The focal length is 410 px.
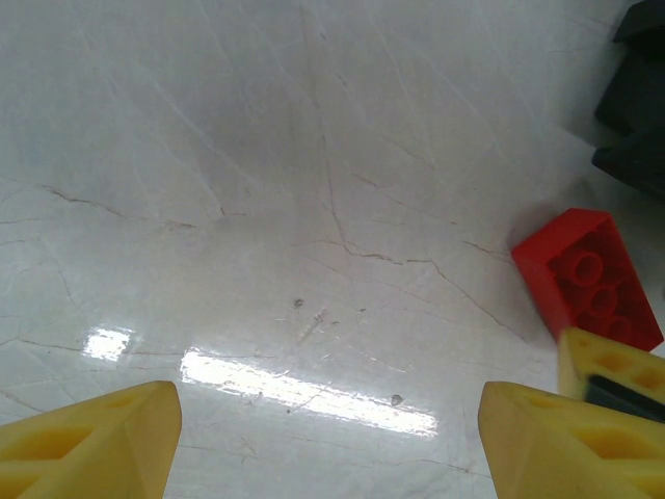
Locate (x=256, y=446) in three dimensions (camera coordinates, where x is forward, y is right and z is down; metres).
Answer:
(0.164, -0.029, 0.079)

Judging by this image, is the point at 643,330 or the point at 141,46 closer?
the point at 141,46

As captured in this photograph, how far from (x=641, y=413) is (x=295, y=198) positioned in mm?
121

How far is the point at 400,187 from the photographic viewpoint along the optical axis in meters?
0.15

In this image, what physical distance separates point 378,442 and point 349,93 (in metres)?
0.14

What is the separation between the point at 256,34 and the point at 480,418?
13.2 centimetres

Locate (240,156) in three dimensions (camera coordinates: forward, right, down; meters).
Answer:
(0.141, -0.030, -0.033)

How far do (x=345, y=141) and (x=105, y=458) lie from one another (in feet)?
0.39

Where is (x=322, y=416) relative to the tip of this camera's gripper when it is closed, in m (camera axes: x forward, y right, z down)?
(0.074, -0.002, 0.033)

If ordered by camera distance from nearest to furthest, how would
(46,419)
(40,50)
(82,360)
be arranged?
(46,419) → (40,50) → (82,360)

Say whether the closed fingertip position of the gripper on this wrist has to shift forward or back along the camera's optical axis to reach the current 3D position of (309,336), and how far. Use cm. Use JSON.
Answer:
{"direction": "forward", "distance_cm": 6.6}

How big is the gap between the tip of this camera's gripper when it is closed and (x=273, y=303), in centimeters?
6.6

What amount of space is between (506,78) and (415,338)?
0.11 meters

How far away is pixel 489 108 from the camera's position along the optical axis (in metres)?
0.15

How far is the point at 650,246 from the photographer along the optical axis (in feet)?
0.59

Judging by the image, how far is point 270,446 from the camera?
0.17 metres

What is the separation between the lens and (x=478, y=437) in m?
0.18

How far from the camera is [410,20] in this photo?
0.14 meters

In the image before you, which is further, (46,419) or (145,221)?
(145,221)

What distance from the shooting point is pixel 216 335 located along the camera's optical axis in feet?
0.50

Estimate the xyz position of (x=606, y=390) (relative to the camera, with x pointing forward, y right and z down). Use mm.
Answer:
(117, 81, 40)

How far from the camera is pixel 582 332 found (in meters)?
0.15

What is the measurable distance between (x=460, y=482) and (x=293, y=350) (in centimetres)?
10.6

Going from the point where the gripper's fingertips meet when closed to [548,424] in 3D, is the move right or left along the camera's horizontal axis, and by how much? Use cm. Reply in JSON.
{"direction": "right", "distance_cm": 3.7}

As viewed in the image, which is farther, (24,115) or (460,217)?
(460,217)

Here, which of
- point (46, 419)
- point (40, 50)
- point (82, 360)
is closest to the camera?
point (46, 419)

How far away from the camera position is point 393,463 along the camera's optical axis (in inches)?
7.03
